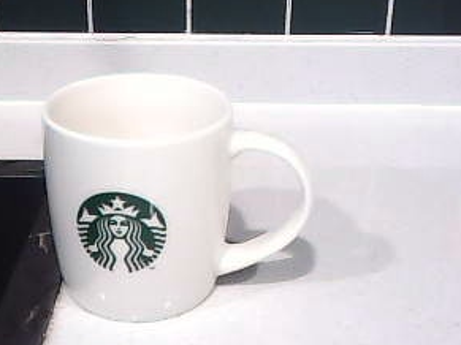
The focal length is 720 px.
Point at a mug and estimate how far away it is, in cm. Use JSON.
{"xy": [138, 195], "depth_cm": 29.1}
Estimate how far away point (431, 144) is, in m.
0.505
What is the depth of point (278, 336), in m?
0.315
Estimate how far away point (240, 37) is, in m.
0.560
